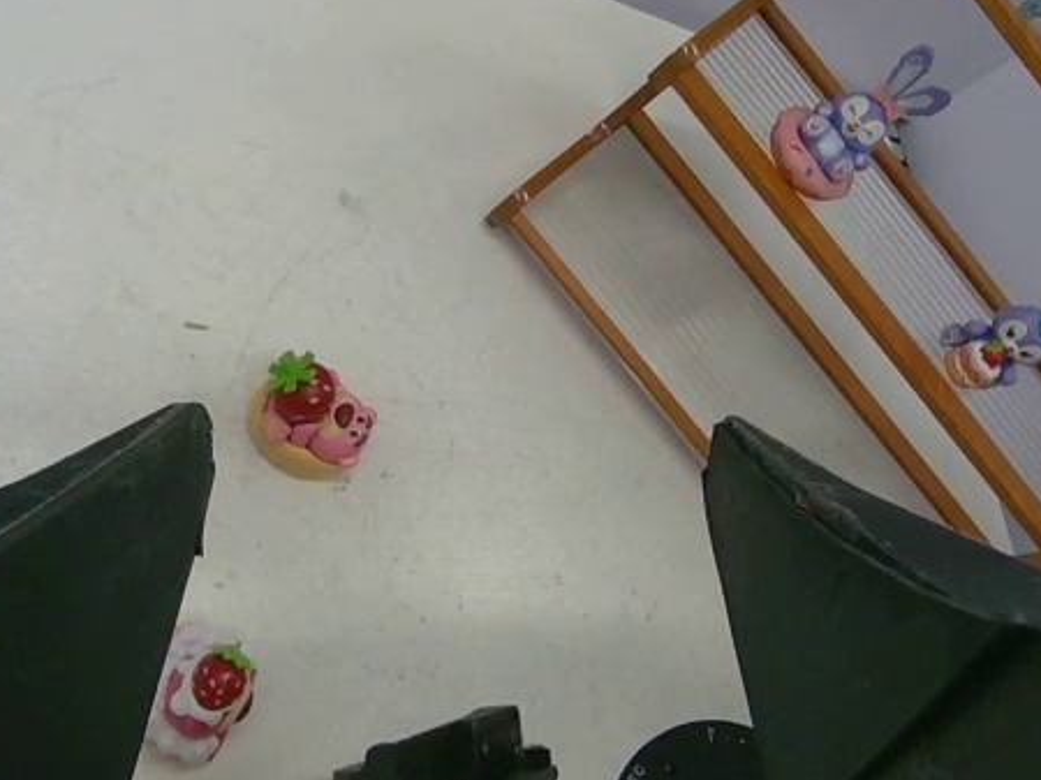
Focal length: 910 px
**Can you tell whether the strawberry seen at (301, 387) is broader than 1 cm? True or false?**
True

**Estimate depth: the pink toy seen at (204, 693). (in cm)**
35.1

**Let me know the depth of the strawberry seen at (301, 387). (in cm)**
43.7

